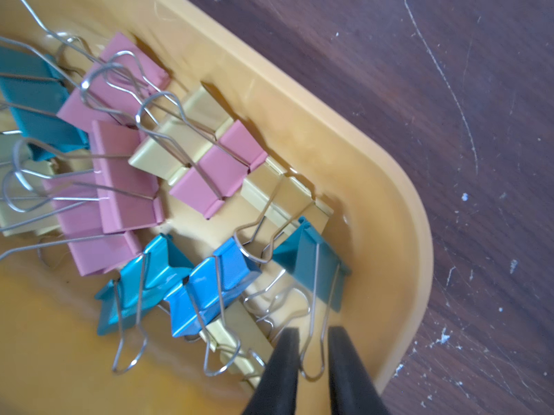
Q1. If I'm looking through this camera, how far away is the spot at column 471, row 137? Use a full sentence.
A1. The range from the camera to the spot at column 471, row 137 is 6.0 inches.

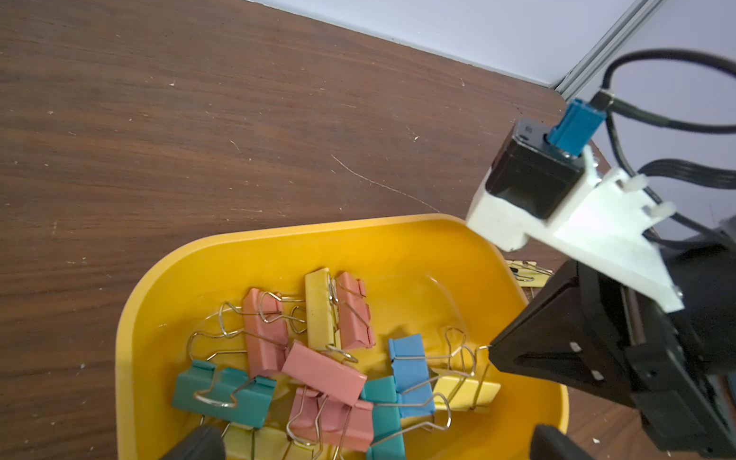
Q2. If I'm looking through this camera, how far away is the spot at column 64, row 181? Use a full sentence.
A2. The range from the camera to the spot at column 64, row 181 is 8.9 inches.

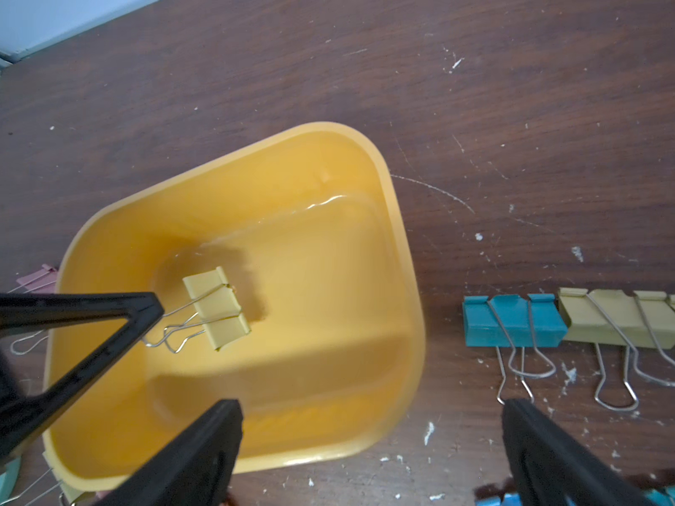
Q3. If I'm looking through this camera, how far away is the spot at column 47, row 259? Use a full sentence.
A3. The range from the camera to the spot at column 47, row 259 is 13.7 inches.

